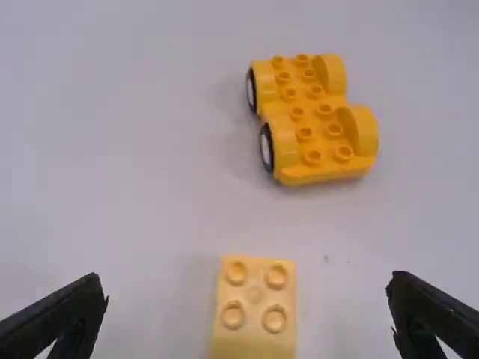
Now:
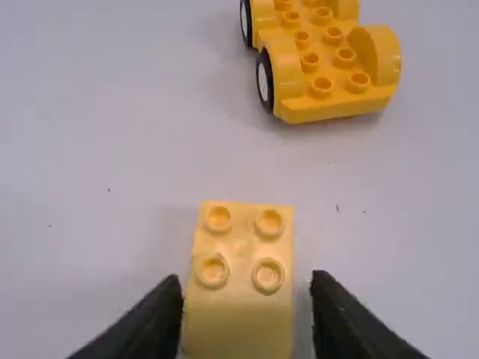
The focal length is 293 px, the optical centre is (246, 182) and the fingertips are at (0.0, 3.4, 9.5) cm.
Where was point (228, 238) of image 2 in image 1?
[244, 287]
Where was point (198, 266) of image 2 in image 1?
[221, 310]
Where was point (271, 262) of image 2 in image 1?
[278, 308]
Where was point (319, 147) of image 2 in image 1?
[312, 205]
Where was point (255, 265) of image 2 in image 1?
[265, 310]
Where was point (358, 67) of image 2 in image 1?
[343, 140]
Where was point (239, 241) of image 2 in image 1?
[252, 290]
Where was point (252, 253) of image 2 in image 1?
[263, 300]
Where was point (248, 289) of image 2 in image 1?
[260, 330]
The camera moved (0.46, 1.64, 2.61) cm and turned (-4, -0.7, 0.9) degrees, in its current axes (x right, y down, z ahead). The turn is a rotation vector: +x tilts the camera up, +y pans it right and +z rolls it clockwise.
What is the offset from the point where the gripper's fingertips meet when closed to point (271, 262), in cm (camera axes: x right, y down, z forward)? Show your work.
Same point in image 1: (278, 308)
Lens distortion: small, but the point shifts too little to triangulate reliably
Depth by eye ≈ 8.5 cm
Right of the camera = (x - centre x) * depth / focal length = (271 - 246) * 8.5 / 293 = 0.7 cm
Down from the camera = (y - centre y) * depth / focal length = (262 - 182) * 8.5 / 293 = 2.3 cm
From the fingertips = (right, down, depth) - fingertips = (0.7, 2.3, 8.5) - (0.0, 3.4, 9.5) = (0.7, -1.1, -1.0) cm
Would the fingertips close on that exact spot? maybe
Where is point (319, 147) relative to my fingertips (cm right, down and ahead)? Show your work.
Same point in image 1: (312, 205)
Lens distortion: small
Corrected for the turn = (312, 205) rotated by (4, 0.7, -0.9) degrees = (316, 183)
Parallax in y = 183 - 147 = 36 px
Pixels from centre = 183 - 182 = 1 px
Depth = (focal length * move down - pixels from centre * move ahead) / parallax = (293 * 1.64 - 1 * 2.61) / 36 = (480.52 - 2.61) / 36 = 477.91 / 36 = 13.3 cm
Right of the camera = (x - centre x) * depth / focal length = (319 - 246) * 13.3 / 293 = 3.3 cm
Down from the camera = (y - centre y) * depth / focal length = (147 - 182) * 13.3 / 293 = -1.6 cm
From the fingertips = (right, down, depth) - fingertips = (3.3, -1.6, 13.3) - (0.0, 3.4, 9.5) = (3.3, -5.0, 3.8) cm
Would the fingertips close on that exact spot? no
